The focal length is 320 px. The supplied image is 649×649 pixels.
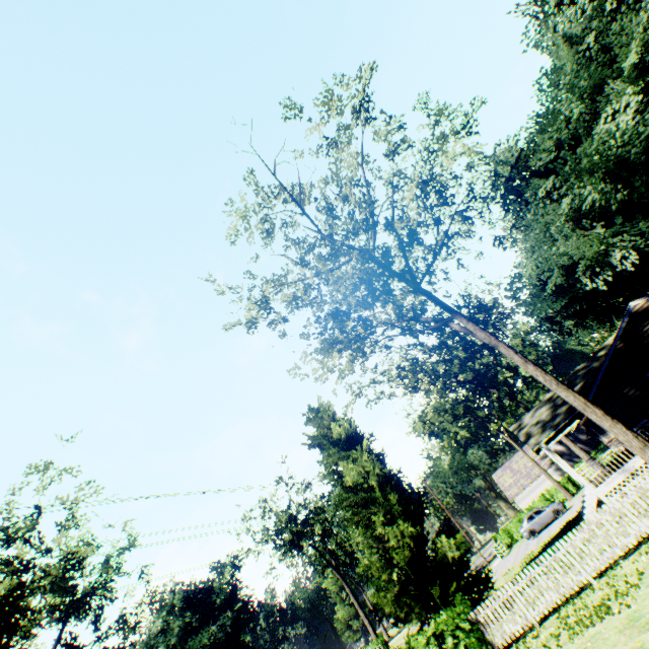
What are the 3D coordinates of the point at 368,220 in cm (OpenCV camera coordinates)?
(216, -509, 1590)

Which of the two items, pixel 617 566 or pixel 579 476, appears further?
pixel 579 476

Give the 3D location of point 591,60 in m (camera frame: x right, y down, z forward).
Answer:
(21.62, -21.37, 26.25)

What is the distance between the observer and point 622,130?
807 inches

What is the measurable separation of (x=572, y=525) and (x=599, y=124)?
1141 inches

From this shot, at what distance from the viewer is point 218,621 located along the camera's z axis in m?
47.7

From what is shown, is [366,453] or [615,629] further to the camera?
[366,453]

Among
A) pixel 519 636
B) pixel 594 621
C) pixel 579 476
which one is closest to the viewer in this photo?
pixel 594 621

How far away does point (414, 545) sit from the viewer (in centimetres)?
1958

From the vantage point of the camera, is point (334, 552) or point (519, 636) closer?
point (519, 636)

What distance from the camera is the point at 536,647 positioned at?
400 inches

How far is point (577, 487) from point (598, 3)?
47.7m

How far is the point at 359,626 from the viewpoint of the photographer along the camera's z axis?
7838 centimetres

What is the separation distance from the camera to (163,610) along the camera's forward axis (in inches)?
1956

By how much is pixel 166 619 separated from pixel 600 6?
90.8 m

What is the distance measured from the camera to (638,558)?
33.8 ft

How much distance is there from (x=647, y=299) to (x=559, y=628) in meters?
19.3

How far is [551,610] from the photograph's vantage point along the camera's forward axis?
11891 mm

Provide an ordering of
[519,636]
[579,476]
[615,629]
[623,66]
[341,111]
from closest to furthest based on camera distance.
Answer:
[615,629]
[519,636]
[341,111]
[579,476]
[623,66]

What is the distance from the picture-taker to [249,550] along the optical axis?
45250 millimetres

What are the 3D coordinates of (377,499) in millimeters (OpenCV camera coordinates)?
(3330, 10941, 20297)

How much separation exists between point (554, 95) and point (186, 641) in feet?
263

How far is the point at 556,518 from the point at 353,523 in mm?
23528
